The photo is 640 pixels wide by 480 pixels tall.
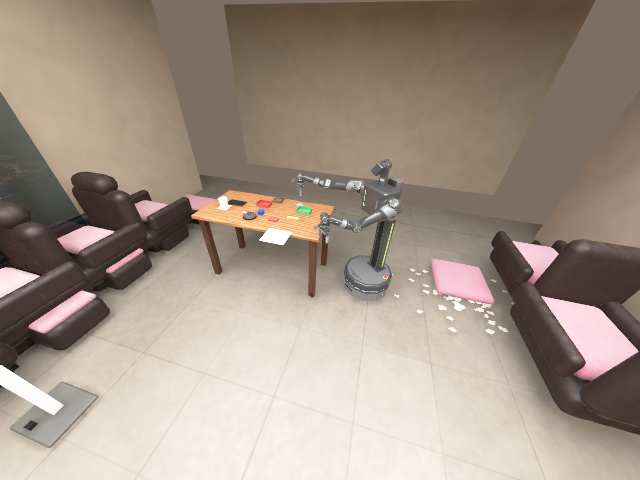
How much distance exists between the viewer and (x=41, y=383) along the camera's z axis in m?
1.716

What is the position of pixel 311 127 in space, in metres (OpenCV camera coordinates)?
(-0.200, -2.643, 5.307)

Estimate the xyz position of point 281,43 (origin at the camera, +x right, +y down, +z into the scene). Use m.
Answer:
(-0.779, -3.976, 4.572)

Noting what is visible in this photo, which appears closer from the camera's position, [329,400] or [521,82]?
[329,400]

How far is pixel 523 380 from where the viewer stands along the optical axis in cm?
187.3

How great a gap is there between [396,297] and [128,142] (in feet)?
13.558

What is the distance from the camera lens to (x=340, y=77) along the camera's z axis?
15.187 ft

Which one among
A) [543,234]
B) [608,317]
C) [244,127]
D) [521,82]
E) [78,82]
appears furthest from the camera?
[244,127]

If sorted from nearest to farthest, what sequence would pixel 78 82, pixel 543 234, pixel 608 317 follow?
pixel 608 317 < pixel 78 82 < pixel 543 234

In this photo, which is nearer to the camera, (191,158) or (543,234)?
(543,234)

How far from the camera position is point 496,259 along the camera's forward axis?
2.680m

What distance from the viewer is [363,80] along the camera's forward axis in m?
4.557

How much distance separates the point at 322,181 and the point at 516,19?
447.4 cm

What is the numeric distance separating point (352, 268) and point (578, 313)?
6.143 feet

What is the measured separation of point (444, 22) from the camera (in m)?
3.829

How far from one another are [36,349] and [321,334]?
243.4cm

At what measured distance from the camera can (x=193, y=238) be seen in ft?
10.832

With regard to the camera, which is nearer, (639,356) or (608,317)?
(639,356)

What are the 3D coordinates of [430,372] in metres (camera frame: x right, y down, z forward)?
(0.927, 1.112, 1.896)

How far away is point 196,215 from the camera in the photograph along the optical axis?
223.8 centimetres

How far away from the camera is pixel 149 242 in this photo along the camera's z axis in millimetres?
2714

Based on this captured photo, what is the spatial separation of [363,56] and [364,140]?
4.954ft

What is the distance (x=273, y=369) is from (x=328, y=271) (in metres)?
1.287
